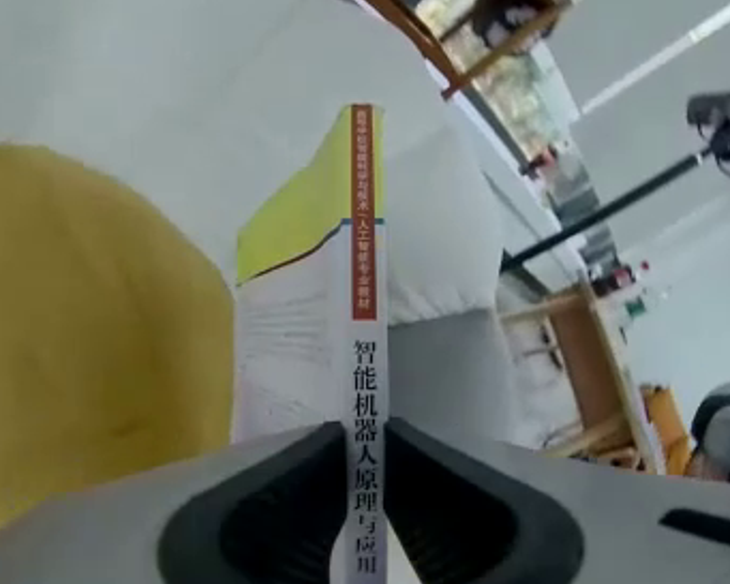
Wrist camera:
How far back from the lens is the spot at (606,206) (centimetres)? 103 centimetres
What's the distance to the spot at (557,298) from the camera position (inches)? 32 inches
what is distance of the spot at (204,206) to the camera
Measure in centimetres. 34 centimetres
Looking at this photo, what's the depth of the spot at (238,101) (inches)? 12 inches
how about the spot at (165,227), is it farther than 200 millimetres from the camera yes
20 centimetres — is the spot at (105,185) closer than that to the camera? no
